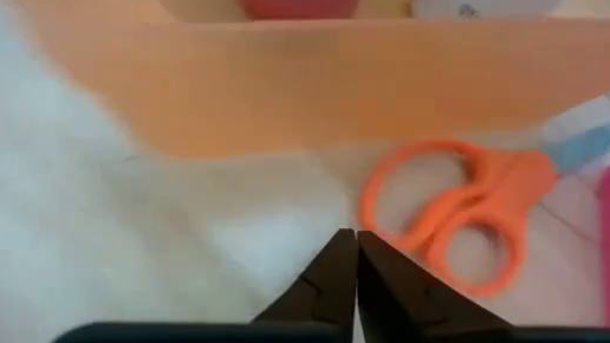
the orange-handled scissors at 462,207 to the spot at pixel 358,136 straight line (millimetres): 45
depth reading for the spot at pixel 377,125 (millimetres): 132
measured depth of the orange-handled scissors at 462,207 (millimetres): 134
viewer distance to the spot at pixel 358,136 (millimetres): 136
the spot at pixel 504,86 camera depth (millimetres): 121
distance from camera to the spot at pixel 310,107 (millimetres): 115
